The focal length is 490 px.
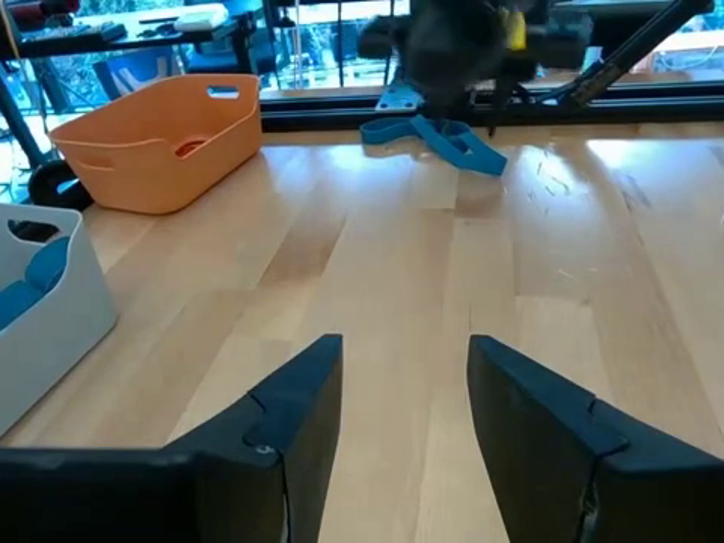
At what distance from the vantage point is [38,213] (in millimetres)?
334

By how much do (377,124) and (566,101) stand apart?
20.7 centimetres

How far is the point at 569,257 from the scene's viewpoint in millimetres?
352

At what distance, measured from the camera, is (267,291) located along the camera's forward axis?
1.175 feet

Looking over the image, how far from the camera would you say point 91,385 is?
301mm

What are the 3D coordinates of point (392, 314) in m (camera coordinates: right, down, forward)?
(0.020, 0.028, 0.323)

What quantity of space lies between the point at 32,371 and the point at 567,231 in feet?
1.235

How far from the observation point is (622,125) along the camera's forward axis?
0.520m

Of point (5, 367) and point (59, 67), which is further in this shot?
point (59, 67)

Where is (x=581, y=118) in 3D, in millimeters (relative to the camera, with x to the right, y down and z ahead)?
(239, -167, 532)

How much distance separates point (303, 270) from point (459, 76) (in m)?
0.178

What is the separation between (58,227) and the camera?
0.331 m

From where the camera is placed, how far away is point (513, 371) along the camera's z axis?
3.45 inches

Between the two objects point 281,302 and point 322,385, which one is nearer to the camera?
point 322,385

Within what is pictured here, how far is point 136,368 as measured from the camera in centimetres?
30.9

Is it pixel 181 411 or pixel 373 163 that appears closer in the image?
pixel 181 411

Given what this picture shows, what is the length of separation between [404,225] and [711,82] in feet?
1.352
